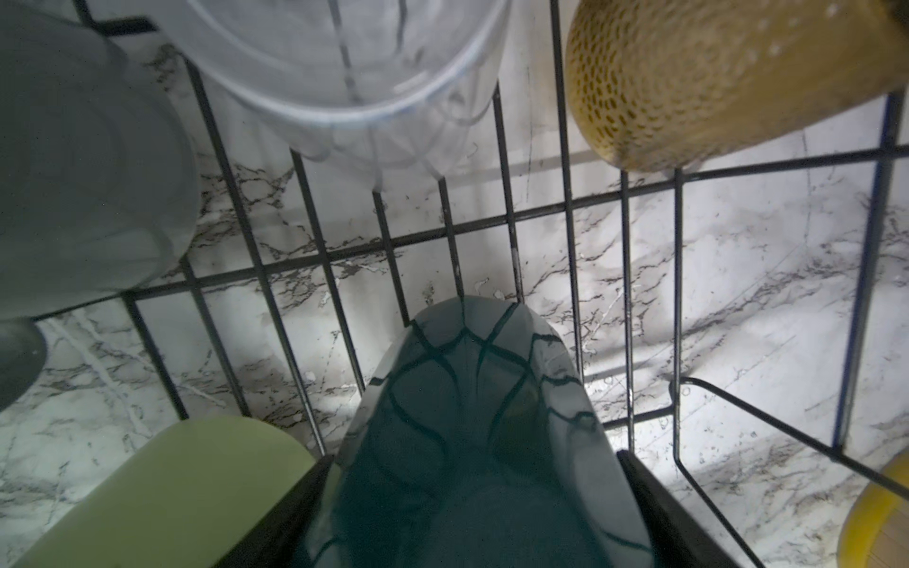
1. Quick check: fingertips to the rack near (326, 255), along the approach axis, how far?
approx. 6.8 cm
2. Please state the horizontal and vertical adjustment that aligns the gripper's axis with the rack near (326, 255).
6.0 cm left; 3.8 cm up
